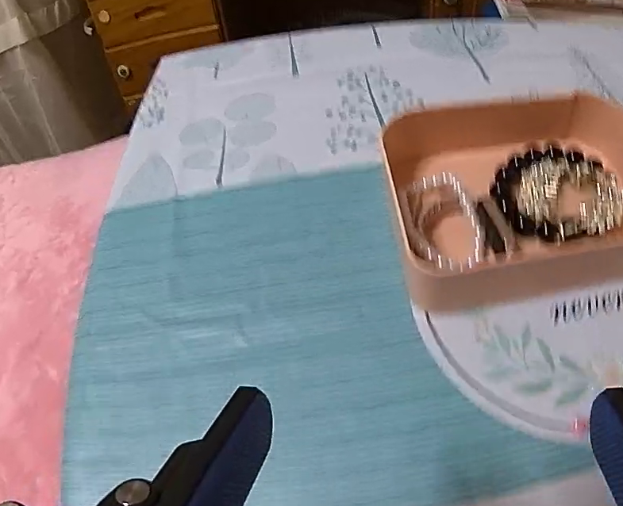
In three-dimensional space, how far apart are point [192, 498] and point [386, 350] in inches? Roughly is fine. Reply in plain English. Best guess: 8 inches.
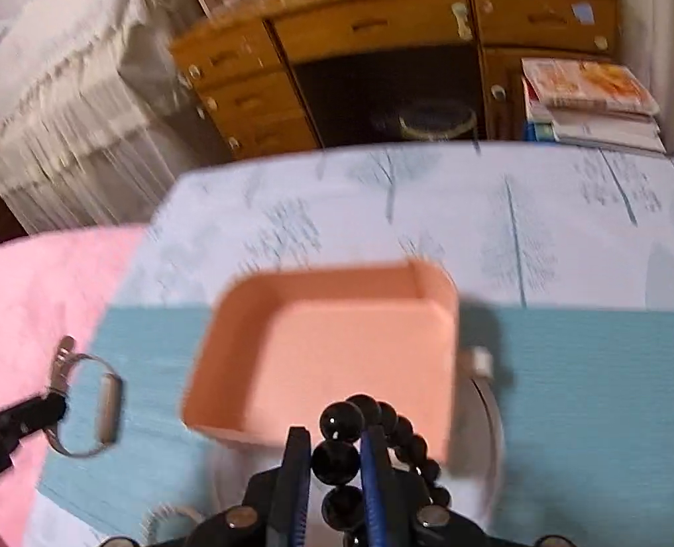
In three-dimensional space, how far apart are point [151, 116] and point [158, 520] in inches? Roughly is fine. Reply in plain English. Best guess: 48 inches.
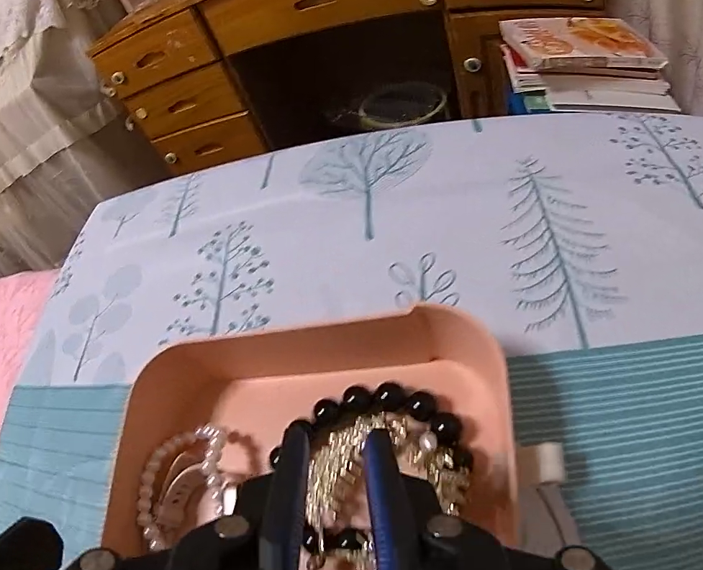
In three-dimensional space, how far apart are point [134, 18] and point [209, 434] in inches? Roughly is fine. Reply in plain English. Best guess: 44 inches.
